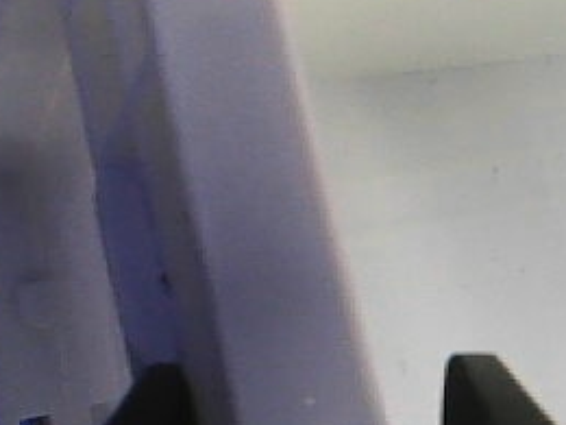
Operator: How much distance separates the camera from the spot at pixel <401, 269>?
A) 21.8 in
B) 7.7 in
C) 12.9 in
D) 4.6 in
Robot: C) 12.9 in
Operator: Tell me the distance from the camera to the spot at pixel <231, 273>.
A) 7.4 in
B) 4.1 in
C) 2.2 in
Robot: B) 4.1 in
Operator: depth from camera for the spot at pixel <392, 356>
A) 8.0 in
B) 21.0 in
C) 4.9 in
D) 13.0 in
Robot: D) 13.0 in
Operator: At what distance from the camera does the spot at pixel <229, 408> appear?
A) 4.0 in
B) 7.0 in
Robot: A) 4.0 in
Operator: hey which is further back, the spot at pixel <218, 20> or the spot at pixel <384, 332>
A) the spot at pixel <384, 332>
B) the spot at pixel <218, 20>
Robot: A) the spot at pixel <384, 332>
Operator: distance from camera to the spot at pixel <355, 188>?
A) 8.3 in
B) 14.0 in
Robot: B) 14.0 in
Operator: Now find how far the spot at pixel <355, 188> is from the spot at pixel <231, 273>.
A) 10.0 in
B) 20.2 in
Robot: A) 10.0 in
